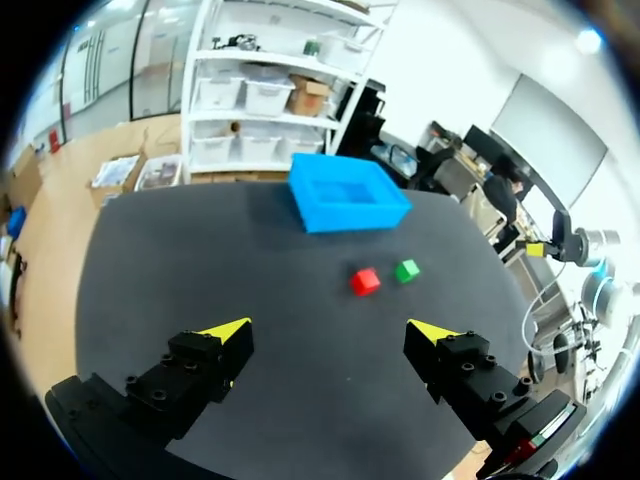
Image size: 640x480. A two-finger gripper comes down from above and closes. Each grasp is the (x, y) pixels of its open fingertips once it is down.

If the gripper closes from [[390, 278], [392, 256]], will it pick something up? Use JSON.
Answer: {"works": false, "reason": "slips"}

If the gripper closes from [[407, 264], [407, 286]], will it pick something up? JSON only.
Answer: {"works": true}

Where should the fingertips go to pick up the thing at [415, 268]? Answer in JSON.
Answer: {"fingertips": [[393, 261], [416, 282]]}

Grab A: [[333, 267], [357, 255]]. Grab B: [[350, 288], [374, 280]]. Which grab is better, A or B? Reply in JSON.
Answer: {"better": "B", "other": "misses"}

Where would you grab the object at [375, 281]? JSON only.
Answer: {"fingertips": [[341, 280], [382, 289]]}

